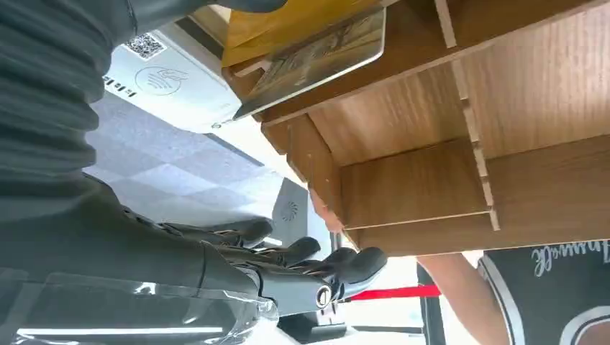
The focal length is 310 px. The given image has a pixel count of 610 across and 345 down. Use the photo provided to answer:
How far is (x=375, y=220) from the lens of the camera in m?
0.216

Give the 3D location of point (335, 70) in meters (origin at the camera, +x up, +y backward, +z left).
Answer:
(0.030, -0.091, -0.009)

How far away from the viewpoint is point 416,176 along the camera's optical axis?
0.213 meters

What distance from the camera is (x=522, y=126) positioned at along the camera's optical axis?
7.58 inches

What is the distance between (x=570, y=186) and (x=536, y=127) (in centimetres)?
4.0

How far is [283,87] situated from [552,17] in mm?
97

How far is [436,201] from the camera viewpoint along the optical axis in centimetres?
19.9

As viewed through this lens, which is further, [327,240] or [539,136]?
[327,240]

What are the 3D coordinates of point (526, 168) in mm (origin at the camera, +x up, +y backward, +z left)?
(4, -201, -144)

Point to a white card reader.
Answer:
[169,82]

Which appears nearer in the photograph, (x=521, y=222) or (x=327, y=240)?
(x=521, y=222)

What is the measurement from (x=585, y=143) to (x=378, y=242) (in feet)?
0.474

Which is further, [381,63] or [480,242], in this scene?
[480,242]

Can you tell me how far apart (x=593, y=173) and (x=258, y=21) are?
0.688 ft

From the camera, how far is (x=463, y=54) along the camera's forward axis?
0.122 metres

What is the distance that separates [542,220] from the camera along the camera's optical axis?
0.186m

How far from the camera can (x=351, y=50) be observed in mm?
98

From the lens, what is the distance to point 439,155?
21.1 centimetres
